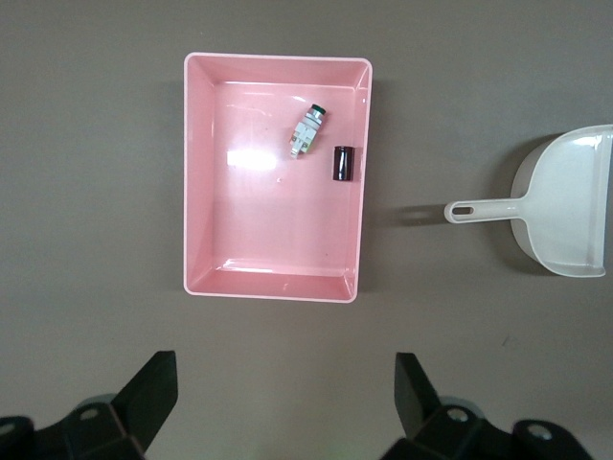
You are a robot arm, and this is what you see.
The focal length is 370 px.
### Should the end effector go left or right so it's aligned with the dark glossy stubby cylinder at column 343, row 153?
right

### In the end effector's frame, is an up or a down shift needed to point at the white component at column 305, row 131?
up

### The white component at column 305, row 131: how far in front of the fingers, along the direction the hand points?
around 40.3 centimetres

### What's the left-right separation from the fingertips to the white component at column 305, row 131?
0.3 centimetres right

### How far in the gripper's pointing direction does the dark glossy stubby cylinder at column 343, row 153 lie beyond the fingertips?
around 41.2 centimetres

